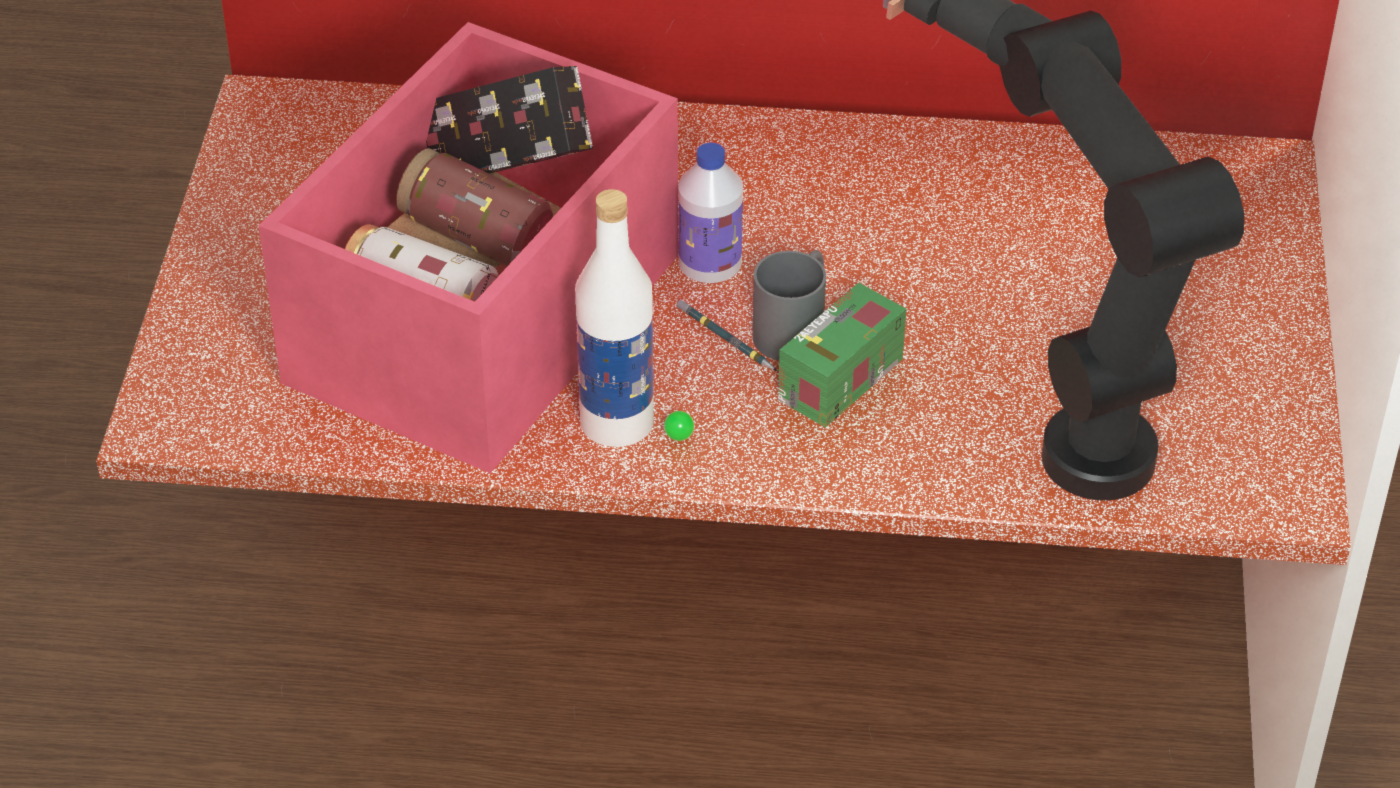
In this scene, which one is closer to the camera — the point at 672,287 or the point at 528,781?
the point at 672,287

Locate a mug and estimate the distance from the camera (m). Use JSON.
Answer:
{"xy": [786, 298], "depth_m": 2.979}

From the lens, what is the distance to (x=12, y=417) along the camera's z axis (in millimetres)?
3864

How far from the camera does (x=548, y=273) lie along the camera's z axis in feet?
9.434

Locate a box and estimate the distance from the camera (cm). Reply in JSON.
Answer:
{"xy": [513, 121], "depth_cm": 301.0}

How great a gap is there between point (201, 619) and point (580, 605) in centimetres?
47.5

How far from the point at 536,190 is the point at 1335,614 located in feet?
3.202

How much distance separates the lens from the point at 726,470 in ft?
9.606

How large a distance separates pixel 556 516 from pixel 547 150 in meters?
0.855

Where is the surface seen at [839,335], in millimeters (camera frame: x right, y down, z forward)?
(143, -60, 2961)

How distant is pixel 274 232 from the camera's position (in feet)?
9.364

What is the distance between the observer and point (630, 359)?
9.412ft

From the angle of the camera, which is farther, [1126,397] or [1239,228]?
[1126,397]

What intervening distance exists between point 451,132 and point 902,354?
0.532 metres

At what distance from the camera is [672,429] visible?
2.938 meters

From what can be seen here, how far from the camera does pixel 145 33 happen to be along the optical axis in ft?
14.625

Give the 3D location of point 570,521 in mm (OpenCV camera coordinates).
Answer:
(-168, 165, 3733)

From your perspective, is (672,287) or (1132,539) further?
(672,287)

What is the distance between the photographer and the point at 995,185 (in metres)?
3.244
